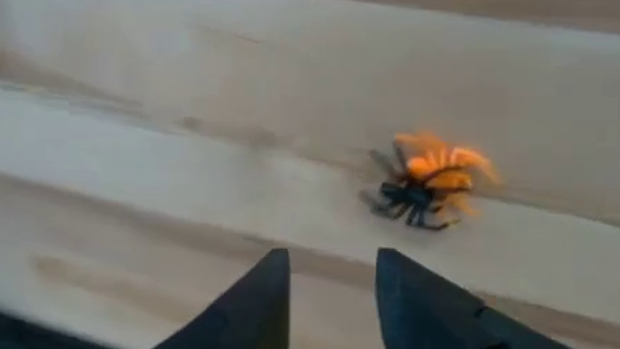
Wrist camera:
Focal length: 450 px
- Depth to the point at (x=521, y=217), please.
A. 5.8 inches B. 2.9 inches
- A
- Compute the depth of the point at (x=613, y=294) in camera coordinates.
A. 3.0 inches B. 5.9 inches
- B
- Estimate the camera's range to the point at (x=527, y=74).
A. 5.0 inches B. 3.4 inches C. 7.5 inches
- A
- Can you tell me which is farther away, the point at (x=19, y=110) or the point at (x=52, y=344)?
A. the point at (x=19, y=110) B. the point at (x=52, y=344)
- B
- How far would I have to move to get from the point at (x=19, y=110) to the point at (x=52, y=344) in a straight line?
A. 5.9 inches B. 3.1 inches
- A
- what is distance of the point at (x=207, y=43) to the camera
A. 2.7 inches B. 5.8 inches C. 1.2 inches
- B
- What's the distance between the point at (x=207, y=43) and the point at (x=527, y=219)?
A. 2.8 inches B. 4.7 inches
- B
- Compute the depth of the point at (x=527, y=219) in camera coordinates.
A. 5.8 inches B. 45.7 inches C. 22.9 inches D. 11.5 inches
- A
